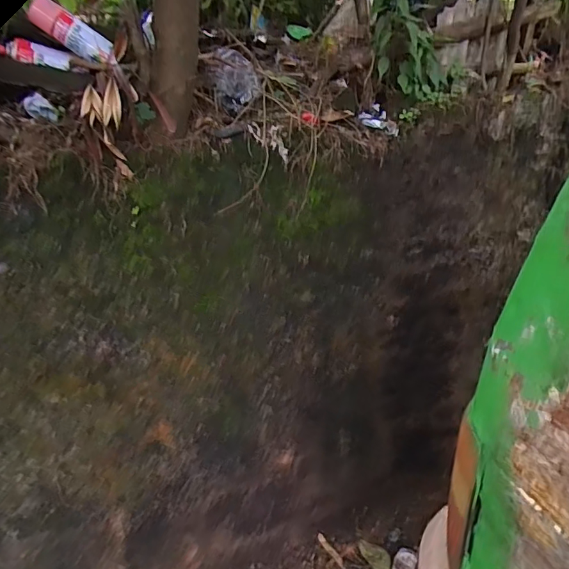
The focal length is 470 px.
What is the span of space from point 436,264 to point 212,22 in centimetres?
99.2

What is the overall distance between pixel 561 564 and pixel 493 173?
1.27m

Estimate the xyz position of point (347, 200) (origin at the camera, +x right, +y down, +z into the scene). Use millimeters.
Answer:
(171, -226, 1269)

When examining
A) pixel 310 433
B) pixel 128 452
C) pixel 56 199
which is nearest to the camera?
pixel 56 199

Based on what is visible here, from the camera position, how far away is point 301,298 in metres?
1.29

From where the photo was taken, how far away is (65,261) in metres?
1.00

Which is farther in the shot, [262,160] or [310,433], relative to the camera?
[310,433]

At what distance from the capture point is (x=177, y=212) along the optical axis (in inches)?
42.74

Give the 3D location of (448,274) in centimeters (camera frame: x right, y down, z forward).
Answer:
(52.8, -3.1, 150.9)

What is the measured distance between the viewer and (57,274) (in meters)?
0.99

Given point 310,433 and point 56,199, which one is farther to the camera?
point 310,433

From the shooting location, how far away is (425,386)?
161.8 centimetres

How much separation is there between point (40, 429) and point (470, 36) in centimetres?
158.8

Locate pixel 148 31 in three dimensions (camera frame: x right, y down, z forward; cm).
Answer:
(-29.2, -54.4, 101.0)

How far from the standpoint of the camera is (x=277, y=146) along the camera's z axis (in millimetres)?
1136

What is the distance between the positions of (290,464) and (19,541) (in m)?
0.75

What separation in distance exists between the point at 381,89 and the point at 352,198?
331 millimetres

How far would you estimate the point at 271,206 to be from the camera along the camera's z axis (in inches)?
45.94

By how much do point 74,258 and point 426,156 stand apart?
3.189 feet

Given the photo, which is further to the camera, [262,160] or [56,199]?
[262,160]

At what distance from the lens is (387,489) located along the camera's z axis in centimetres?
165.0

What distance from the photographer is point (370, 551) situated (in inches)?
59.28

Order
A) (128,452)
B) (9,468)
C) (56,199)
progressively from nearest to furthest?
(56,199)
(9,468)
(128,452)
